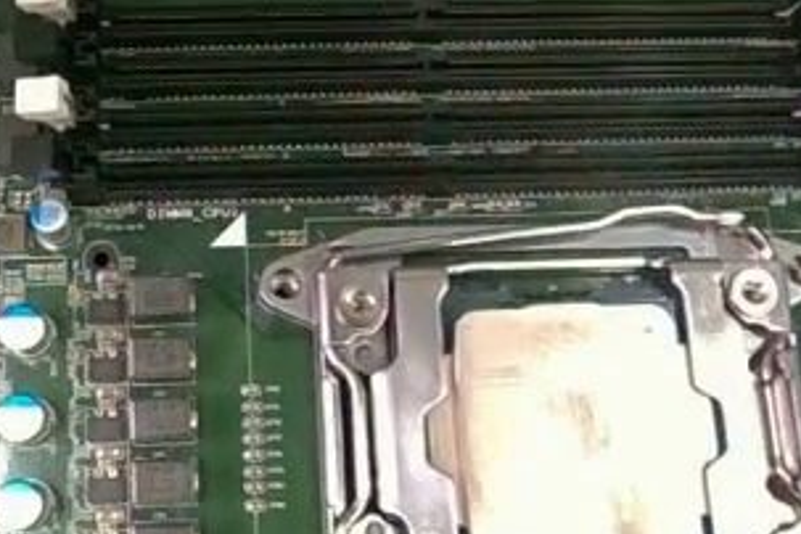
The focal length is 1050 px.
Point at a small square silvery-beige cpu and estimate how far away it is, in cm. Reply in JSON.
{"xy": [580, 437], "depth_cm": 17.3}
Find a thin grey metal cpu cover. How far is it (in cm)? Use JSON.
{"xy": [421, 411], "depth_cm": 17.5}
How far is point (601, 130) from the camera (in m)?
0.193
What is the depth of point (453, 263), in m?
0.185
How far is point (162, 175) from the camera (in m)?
0.187
